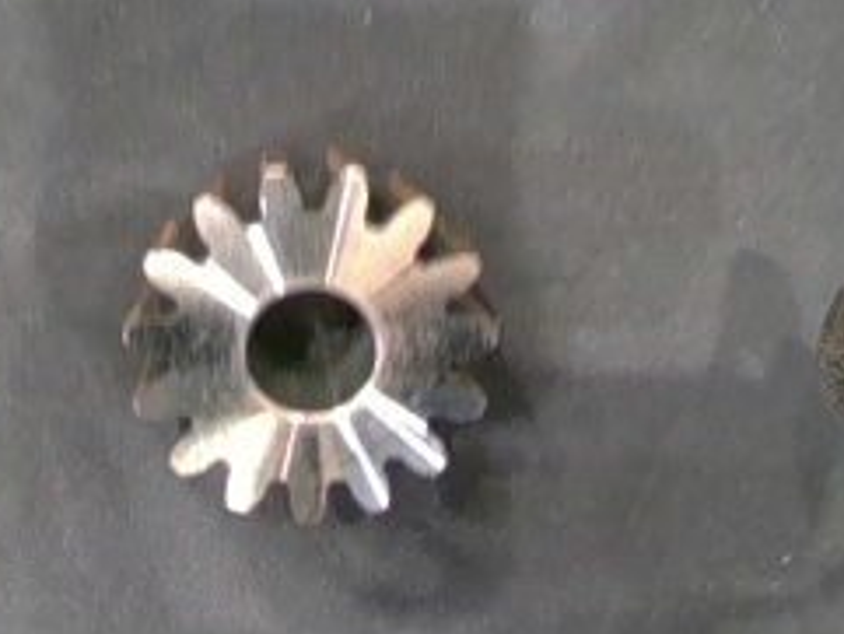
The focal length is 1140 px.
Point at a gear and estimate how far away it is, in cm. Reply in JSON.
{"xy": [306, 334], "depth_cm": 14.0}
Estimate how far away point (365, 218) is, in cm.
13.0
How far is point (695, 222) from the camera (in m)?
0.15
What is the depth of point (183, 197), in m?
0.15
